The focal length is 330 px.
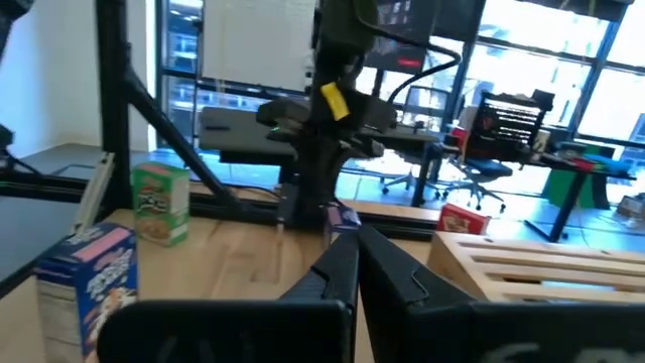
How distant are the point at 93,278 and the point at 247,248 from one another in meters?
0.28

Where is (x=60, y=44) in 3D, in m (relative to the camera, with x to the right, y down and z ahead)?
(-2.468, -1.261, 2.980)

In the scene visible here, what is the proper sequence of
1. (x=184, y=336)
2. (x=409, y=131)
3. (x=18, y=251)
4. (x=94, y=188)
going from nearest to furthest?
(x=184, y=336) → (x=18, y=251) → (x=94, y=188) → (x=409, y=131)

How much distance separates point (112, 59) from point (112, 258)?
374mm

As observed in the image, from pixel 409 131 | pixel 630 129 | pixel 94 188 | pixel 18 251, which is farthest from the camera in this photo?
pixel 630 129

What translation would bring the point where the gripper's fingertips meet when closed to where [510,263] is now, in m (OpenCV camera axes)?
(0.164, 0.060, 0.202)

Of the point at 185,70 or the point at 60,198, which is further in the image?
the point at 185,70

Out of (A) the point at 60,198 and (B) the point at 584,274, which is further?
(A) the point at 60,198

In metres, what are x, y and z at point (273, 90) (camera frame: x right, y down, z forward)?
(-0.542, -0.907, 3.240)

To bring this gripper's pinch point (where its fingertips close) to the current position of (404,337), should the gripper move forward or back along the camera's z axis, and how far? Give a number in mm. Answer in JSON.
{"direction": "back", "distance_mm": 50}

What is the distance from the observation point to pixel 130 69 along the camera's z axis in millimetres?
544

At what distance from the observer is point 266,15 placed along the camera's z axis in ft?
9.91

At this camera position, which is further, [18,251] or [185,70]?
[185,70]

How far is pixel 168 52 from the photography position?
10.829 feet

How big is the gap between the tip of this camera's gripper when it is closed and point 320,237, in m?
0.54

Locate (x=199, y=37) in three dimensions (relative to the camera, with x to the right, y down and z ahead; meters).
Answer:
(-1.222, -1.359, 3.066)

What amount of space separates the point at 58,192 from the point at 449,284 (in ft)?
2.45

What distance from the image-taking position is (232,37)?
120.20 inches

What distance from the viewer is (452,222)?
1.831 ft

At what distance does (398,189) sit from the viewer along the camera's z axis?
351.2 centimetres

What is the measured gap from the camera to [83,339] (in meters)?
0.29

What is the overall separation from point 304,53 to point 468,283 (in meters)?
3.19

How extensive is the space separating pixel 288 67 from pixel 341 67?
9.856ft

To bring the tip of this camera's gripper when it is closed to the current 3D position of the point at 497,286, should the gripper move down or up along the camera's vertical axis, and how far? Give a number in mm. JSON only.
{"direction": "down", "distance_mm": 66}

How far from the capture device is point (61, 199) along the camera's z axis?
0.59 m

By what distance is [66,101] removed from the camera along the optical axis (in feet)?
10.30

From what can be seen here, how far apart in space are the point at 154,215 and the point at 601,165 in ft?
10.75
